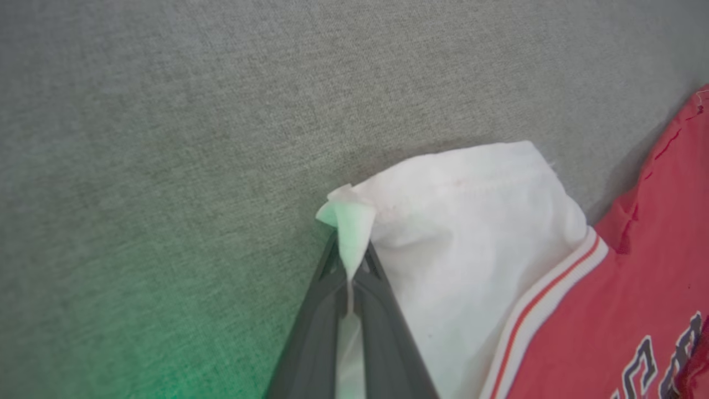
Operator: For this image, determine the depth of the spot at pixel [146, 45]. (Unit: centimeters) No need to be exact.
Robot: 11 centimeters
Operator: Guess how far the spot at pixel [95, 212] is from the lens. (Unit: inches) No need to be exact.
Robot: 4 inches
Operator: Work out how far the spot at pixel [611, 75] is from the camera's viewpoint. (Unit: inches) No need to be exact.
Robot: 8 inches
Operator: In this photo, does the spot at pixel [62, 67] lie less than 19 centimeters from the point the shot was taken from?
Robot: yes
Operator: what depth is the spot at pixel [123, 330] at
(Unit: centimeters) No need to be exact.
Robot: 9 centimeters
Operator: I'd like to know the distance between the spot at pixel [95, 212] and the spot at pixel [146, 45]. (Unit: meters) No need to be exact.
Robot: 0.07 meters
